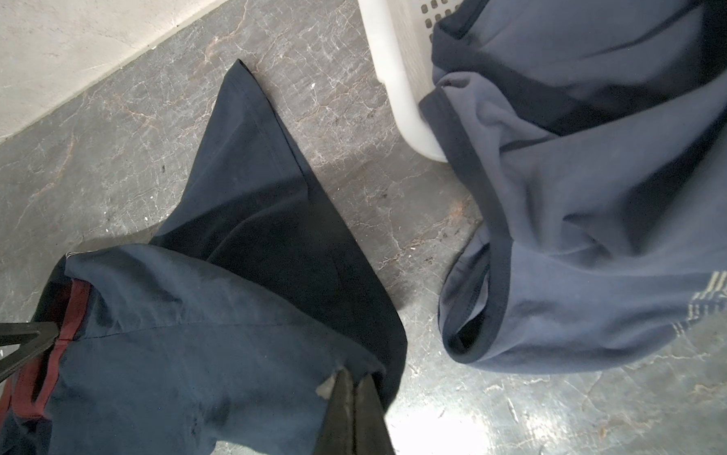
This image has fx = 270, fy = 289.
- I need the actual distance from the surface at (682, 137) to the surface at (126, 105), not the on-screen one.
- About 21.3 inches
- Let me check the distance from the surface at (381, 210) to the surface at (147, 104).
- About 13.9 inches
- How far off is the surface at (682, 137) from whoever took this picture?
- About 4.2 inches
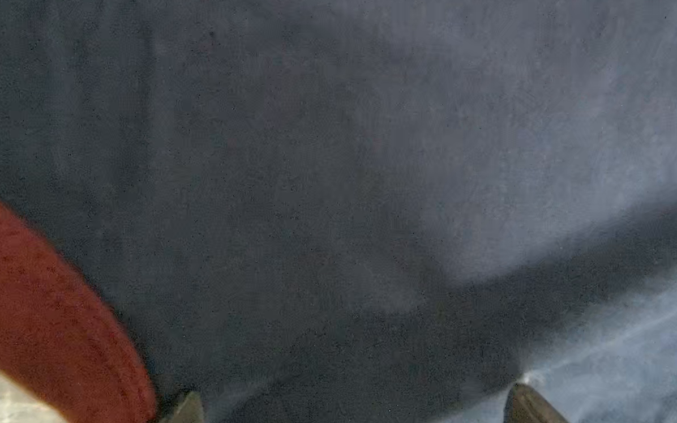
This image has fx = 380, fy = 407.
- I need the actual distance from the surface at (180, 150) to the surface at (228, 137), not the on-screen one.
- About 0.4 inches
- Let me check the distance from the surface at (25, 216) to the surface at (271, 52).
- About 2.3 inches
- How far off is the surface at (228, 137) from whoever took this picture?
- About 3.2 inches
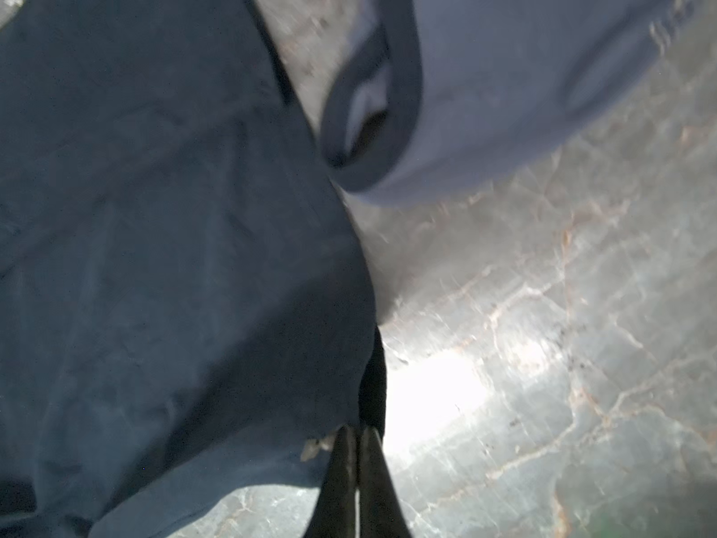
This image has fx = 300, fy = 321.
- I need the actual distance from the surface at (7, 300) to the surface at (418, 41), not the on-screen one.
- About 12.5 inches
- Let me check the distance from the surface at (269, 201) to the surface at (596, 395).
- About 8.3 inches
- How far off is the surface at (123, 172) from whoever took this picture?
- About 7.6 inches
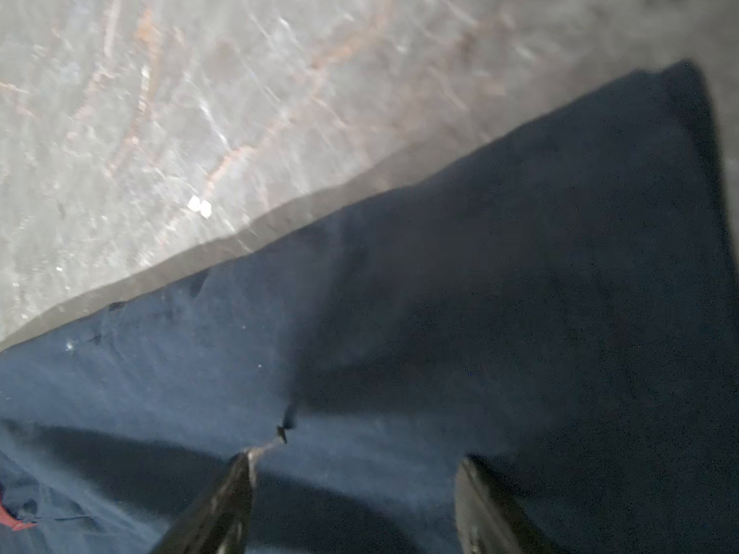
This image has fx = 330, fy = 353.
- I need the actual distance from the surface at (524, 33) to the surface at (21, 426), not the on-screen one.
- About 14.3 inches
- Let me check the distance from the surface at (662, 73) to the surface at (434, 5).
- About 2.1 inches
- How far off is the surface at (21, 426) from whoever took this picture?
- About 9.2 inches
